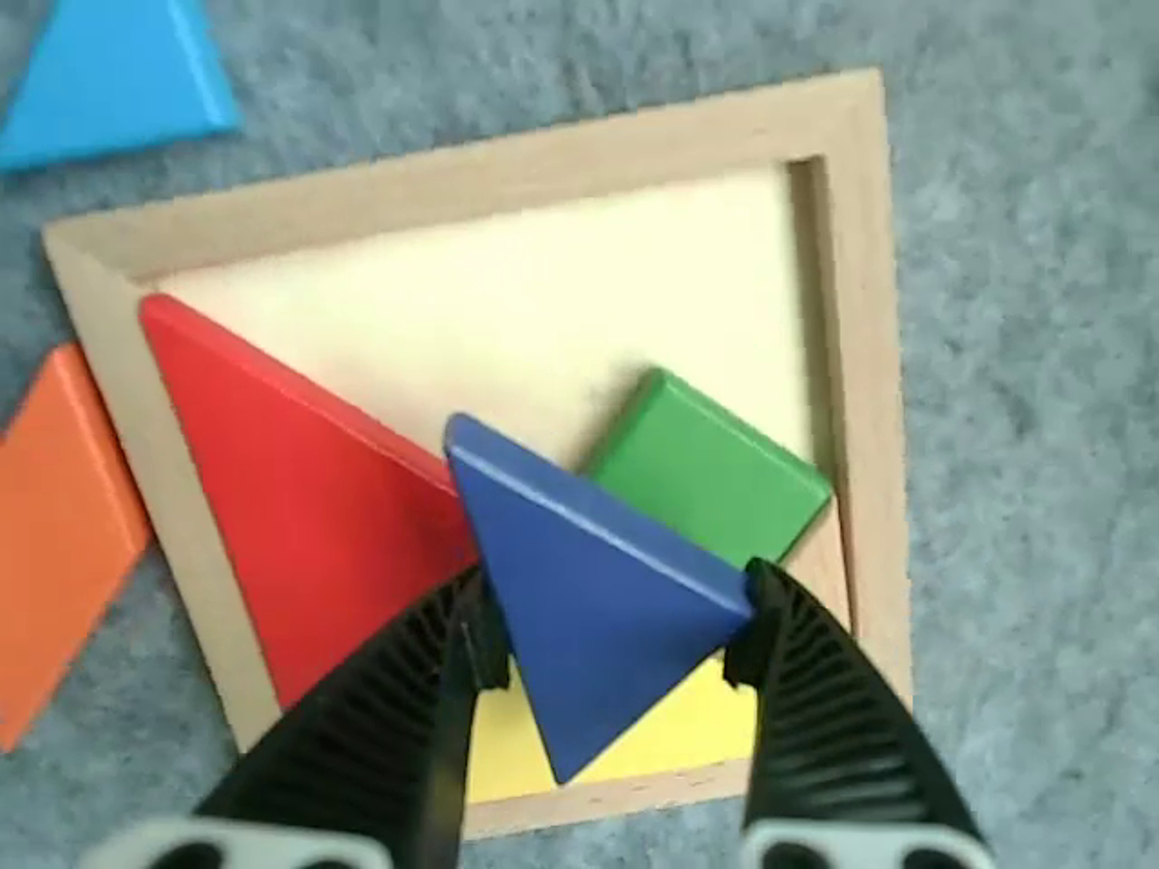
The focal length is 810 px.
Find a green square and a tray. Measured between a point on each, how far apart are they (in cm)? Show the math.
Green square: at (716, 482), depth ≈ 13.3 cm
Tray: at (489, 174), depth ≈ 11.6 cm
Gap in the image plane ≈ 5.6 cm
Depth gap = 13.3 − 11.6 = 1.7 cm
Distance = √(gap in the image plane² + depth gap²) = √(5.6² + 1.7²) = 5.9 cm
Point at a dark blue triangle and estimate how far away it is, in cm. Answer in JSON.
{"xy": [600, 582], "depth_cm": 10.5}
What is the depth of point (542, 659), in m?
0.11
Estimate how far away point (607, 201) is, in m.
0.12
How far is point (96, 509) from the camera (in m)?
0.13
